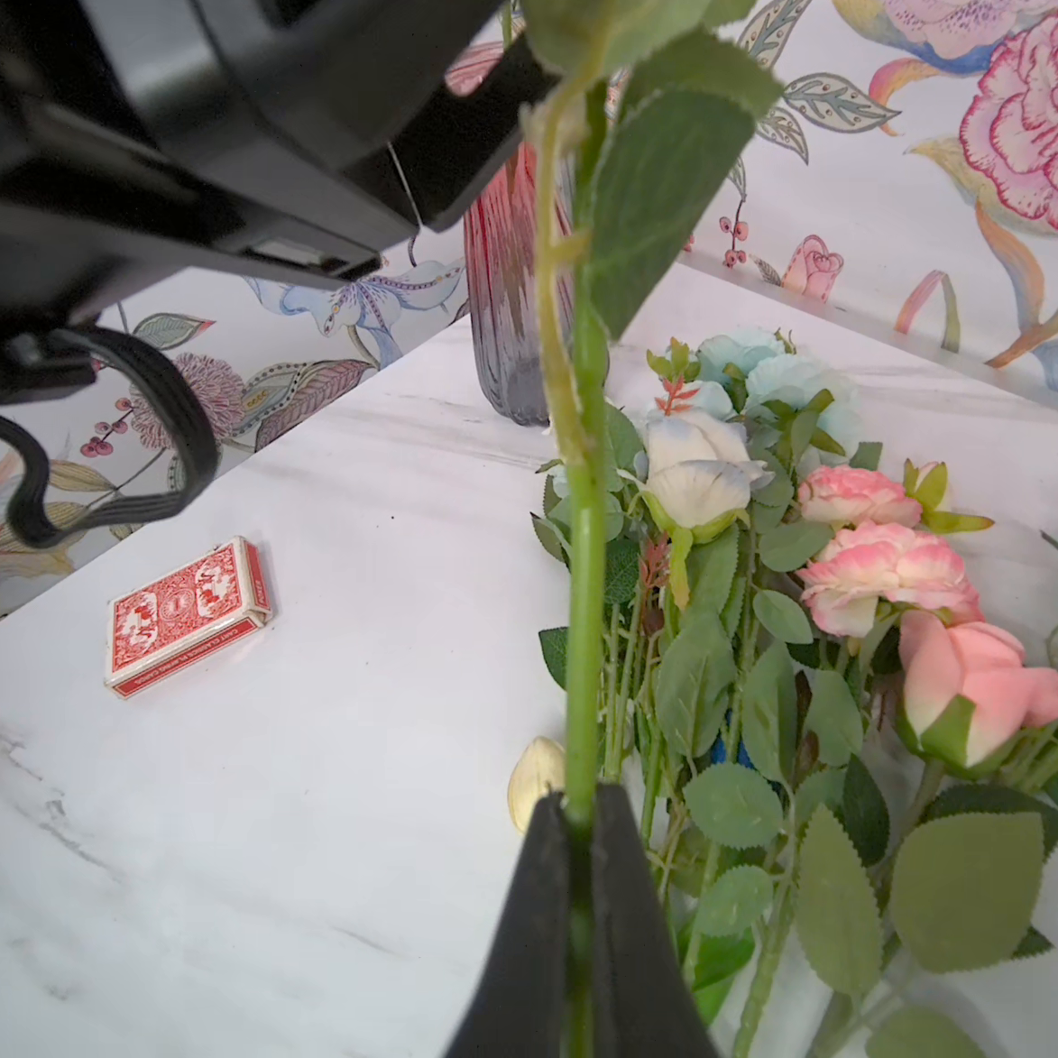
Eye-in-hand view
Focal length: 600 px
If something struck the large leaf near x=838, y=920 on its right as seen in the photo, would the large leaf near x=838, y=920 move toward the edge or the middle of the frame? the middle
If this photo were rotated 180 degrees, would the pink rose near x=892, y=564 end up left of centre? yes
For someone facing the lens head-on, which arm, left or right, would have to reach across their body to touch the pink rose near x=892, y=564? right
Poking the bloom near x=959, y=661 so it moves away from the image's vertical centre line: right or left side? left
